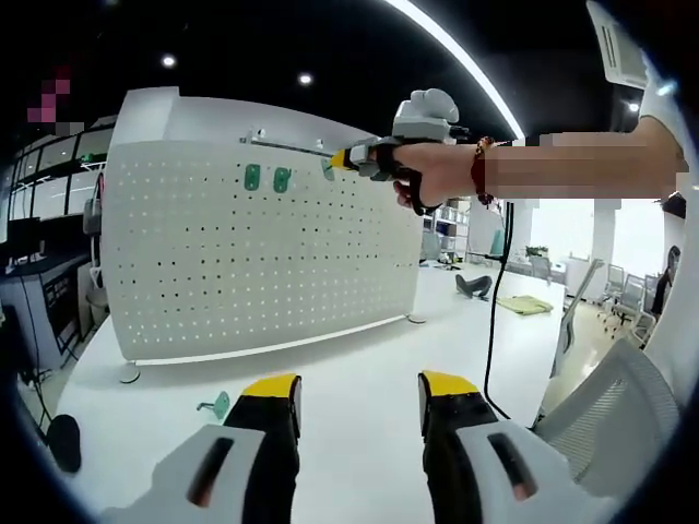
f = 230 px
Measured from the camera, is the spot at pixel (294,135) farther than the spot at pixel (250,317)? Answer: Yes
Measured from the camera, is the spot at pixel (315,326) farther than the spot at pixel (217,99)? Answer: No
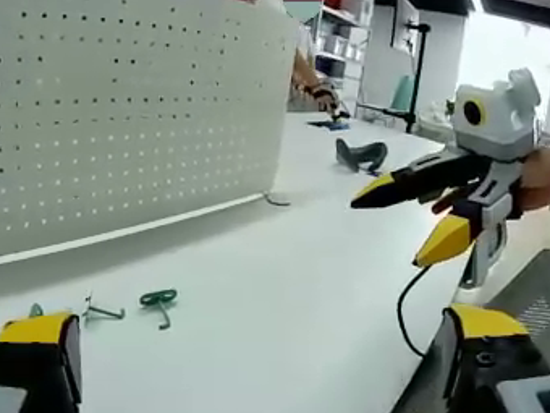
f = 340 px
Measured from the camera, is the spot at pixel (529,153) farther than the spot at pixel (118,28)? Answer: No
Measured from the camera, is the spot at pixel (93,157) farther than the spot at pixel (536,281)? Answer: Yes
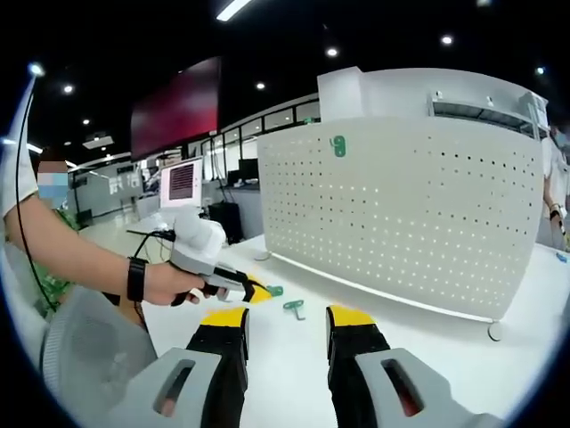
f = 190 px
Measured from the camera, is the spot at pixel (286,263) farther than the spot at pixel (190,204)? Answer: No
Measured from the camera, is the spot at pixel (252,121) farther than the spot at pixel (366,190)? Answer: Yes
